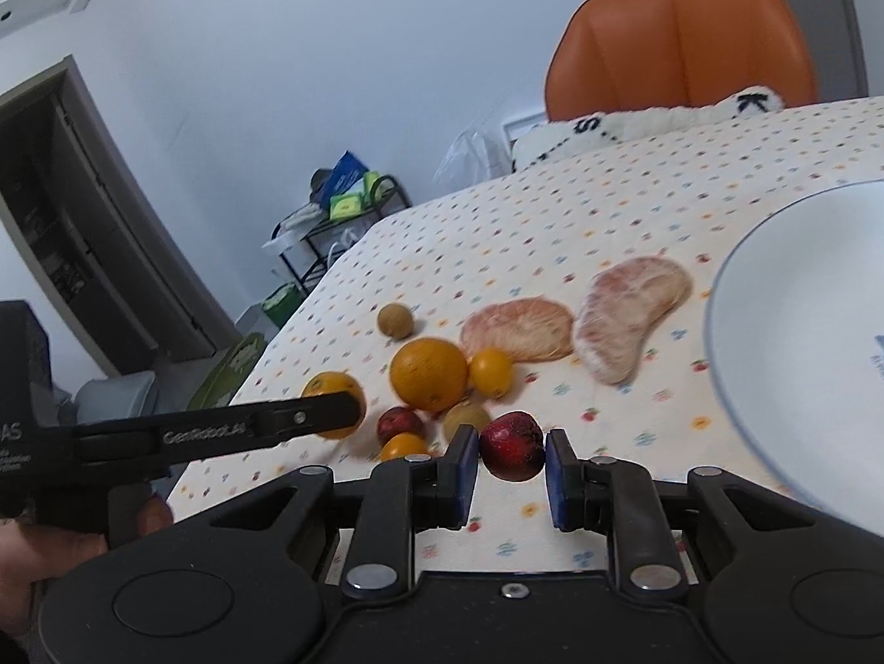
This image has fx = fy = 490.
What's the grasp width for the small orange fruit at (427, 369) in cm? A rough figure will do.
4 centimeters

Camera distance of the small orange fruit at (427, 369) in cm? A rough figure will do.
24 centimeters

